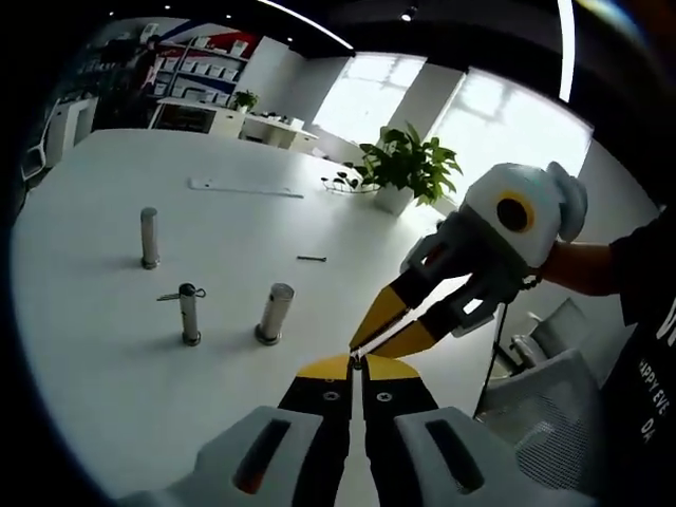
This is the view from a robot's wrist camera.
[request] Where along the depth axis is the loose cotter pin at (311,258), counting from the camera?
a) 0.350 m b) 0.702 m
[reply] a)
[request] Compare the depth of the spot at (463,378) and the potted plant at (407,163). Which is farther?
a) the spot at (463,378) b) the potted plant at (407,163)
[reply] b)
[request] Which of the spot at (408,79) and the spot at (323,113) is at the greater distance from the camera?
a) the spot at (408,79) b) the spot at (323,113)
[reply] b)
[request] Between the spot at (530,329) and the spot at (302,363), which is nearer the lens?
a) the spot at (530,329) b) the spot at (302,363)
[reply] b)
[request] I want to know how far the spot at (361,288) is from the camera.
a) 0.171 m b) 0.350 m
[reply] b)
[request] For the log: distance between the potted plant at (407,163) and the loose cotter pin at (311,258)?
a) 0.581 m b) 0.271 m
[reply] a)
